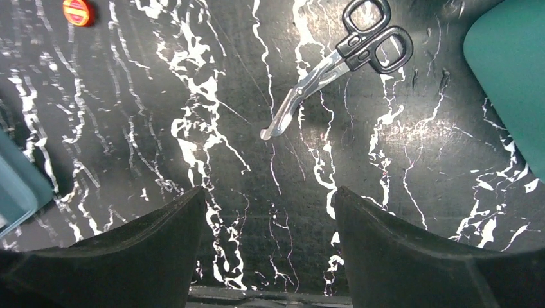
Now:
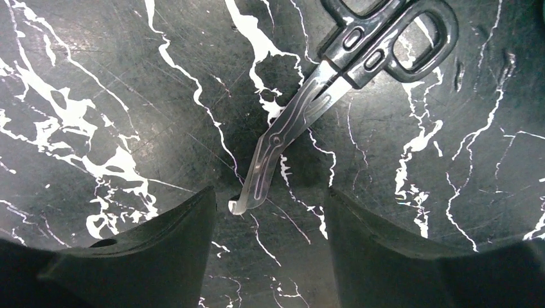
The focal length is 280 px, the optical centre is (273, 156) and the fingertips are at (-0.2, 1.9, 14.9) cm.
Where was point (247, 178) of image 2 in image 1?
[276, 114]
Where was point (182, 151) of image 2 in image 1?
[245, 88]
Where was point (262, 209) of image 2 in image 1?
[280, 142]
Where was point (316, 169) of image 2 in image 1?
[320, 120]
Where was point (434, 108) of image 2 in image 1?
[399, 96]
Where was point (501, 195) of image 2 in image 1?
[443, 176]
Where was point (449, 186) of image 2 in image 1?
[406, 158]
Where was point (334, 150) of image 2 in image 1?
[333, 110]
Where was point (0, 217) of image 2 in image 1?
[129, 106]
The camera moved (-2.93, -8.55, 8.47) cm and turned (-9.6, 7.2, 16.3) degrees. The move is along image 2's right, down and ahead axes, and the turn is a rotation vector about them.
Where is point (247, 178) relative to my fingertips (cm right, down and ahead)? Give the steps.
Match in image 1: (276, 114)
Lens distortion: small
With the camera's turn undone = (276, 114) rotated by (9.6, -7.2, -16.3) degrees = (221, 70)
Disparity in y = 70 − 178 = -108 px
Pixels from centre = 70 − 156 = -86 px
Depth = (focal length × move down − pixels from centre × move ahead) ÷ disparity = (280 × (-8.55) − (-86) × 8.47) ÷ (-108) = (-2394 − (-728.42)) ÷ (-108) = -1665.58 ÷ (-108) = 15.4 cm
Right of the camera = (x − centre x) × depth ÷ focal length = (247 − 273) × 15.4 ÷ 280 = -1.4 cm
Down from the camera = (y − centre y) × depth ÷ focal length = (178 − 156) × 15.4 ÷ 280 = 1.2 cm
From the fingertips = (right, down, depth) − fingertips = (-1.4, 1.2, 15.4) − (-0.2, 1.9, 14.9) = (-1.2, -0.7, 0.5) cm
Would closing now pinch that exact spot? maybe
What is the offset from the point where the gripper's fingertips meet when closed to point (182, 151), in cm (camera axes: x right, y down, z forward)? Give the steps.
Match in image 1: (245, 88)
Lens distortion: small
With the camera's turn undone = (245, 88) rotated by (9.6, -7.2, -16.3) degrees = (180, 51)
Disparity in y = 51 − 151 = -100 px
Pixels from centre = 51 − 156 = -105 px
Depth = (focal length × move down − pixels from centre × move ahead) ÷ disparity = (280 × (-8.55) − (-105) × 8.47) ÷ (-100) = (-2394 − (-889.35)) ÷ (-100) = -1504.65 ÷ (-100) = 15.0 cm
Right of the camera = (x − centre x) × depth ÷ focal length = (182 − 273) × 15.0 ÷ 280 = -4.9 cm
Down from the camera = (y − centre y) × depth ÷ focal length = (151 − 156) × 15.0 ÷ 280 = -0.3 cm
From the fingertips = (right, down, depth) − fingertips = (-4.9, -0.3, 15.0) − (-0.2, 1.9, 14.9) = (-4.7, -2.2, 0.1) cm
Would closing now pinch that exact spot? no
